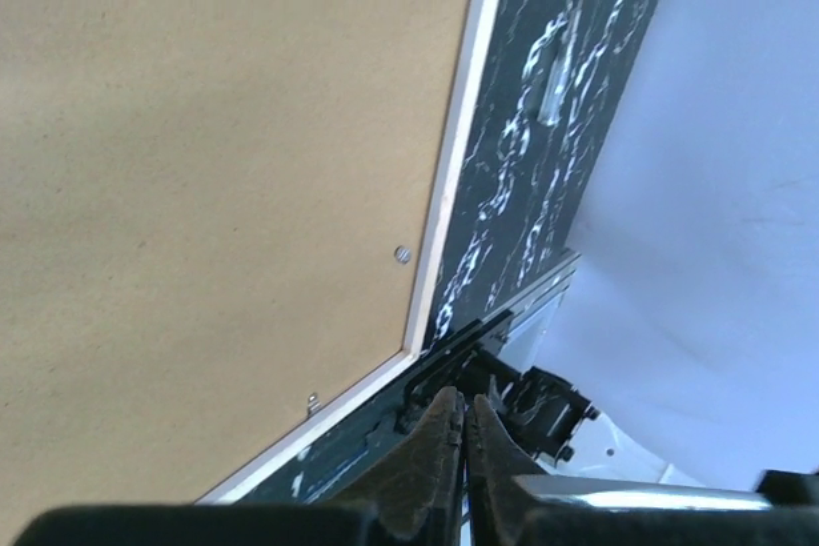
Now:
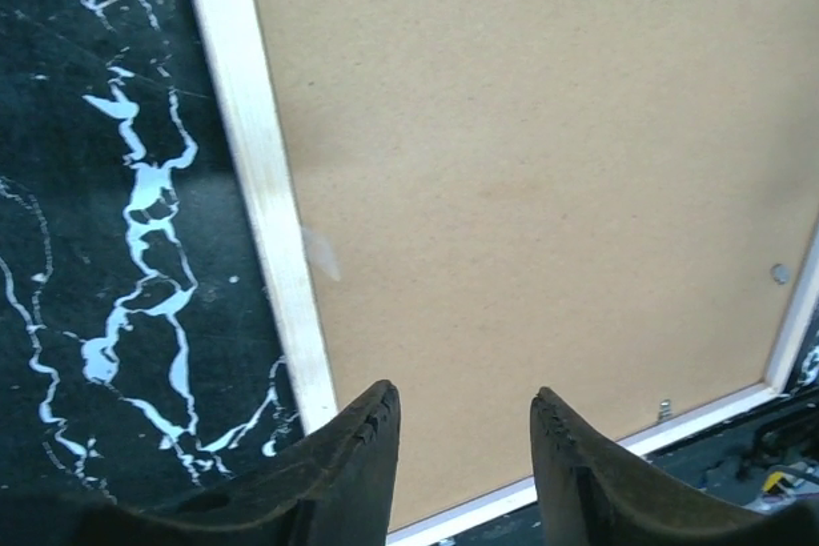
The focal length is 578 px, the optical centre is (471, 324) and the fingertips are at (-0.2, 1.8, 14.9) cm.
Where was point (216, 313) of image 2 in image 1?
out of view
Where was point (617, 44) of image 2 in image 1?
[169, 36]
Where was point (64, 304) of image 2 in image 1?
out of view
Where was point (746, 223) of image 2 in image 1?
[362, 215]
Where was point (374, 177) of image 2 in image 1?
out of view
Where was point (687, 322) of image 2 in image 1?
[320, 319]
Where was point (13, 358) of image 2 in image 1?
out of view
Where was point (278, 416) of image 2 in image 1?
out of view
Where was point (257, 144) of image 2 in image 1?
out of view
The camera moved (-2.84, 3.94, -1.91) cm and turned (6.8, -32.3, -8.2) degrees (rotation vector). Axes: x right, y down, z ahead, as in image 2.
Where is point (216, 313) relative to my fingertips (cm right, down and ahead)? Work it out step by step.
In image 1: out of view, so can't triangulate
Depth by eye: about 22.6 cm
Right of the camera = (x - centre x) * depth / focal length = (216 - 471) * 22.6 / 578 = -10.0 cm
Down from the camera = (y - centre y) * depth / focal length = (313 - 324) * 22.6 / 578 = -0.4 cm
From the fingertips = (right, down, depth) - fingertips = (-10.0, -0.4, 22.6) - (-0.2, 1.8, 14.9) = (-9.8, -2.2, 7.7) cm
If I closed now, would that point be between the fingertips? no
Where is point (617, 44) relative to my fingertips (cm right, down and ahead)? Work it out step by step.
In image 1: (169, 36)
Lens distortion: small
With the camera's turn undone = (169, 36) rotated by (-6.8, 32.3, 8.2) degrees = (556, 128)
Parallax in y = 128 - 44 = 84 px
Pixels from centre = 128 - 324 = -196 px
Depth = (focal length * move down - pixels from centre * move ahead) / parallax = (578 * 3.94 - (-196) * (-1.91)) / 84 = (2277.32 - 374.36) / 84 = 1902.96 / 84 = 22.7 cm
Right of the camera = (x - centre x) * depth / focal length = (617 - 471) * 22.7 / 578 = 5.7 cm
Down from the camera = (y - centre y) * depth / focal length = (44 - 324) * 22.7 / 578 = -11.0 cm
From the fingertips = (right, down, depth) - fingertips = (5.7, -11.0, 22.7) - (-0.2, 1.8, 14.9) = (5.9, -12.8, 7.8) cm
If I closed now, would that point be between the fingertips? no
